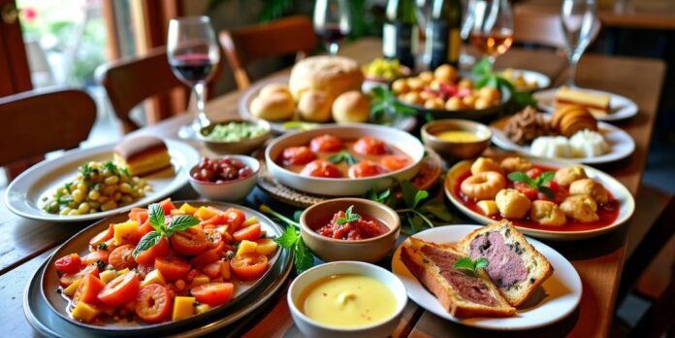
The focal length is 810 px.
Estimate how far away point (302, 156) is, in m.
1.268
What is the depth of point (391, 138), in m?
1.341
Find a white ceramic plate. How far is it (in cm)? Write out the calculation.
Pixel: (67, 169)
Edge pixels: (5, 194), (197, 161)
Apparent span = sqrt((197 - 5)^2 + (194 - 161)^2) = 195 px
True span: about 30.0 cm
Depth = focal length * true span / apparent span = 810 * 30.0 / 195 = 124.6 cm
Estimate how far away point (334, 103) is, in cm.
149.6
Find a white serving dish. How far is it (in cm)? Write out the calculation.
Pixel: (344, 184)
Edge pixels: (267, 166), (422, 154)
Apparent span = sqrt((422 - 267)^2 + (166 - 154)^2) = 155 px
True span: about 22.8 cm
Depth = focal length * true span / apparent span = 810 * 22.8 / 155 = 119.1 cm
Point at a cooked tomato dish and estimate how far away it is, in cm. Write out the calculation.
Pixel: (164, 263)
Edge pixels: (59, 290), (271, 238)
Apparent span = sqrt((271 - 59)^2 + (290 - 238)^2) = 218 px
True span: about 26.2 cm
Depth = focal length * true span / apparent span = 810 * 26.2 / 218 = 97.3 cm
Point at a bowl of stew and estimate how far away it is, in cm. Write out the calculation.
Pixel: (344, 158)
Edge pixels: (267, 162), (422, 154)
Apparent span = sqrt((422 - 267)^2 + (162 - 154)^2) = 155 px
True span: about 24.3 cm
Depth = focal length * true span / apparent span = 810 * 24.3 / 155 = 127.0 cm
